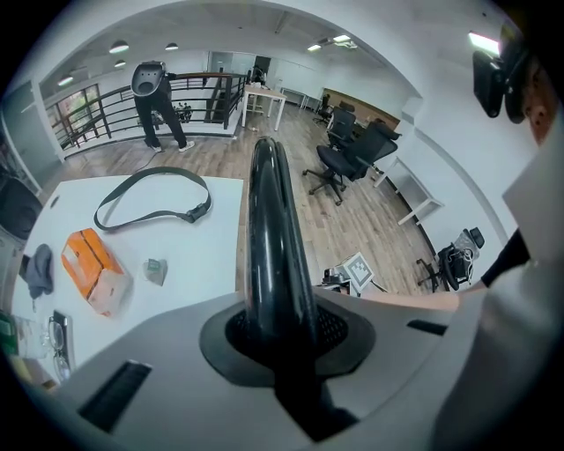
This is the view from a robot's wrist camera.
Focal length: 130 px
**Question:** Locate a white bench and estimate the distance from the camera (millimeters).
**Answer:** column 204, row 256, 237 mm

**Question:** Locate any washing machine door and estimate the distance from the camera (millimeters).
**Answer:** no washing machine door visible

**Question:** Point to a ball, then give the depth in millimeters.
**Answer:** not in frame

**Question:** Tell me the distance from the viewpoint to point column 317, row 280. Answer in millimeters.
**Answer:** 1042

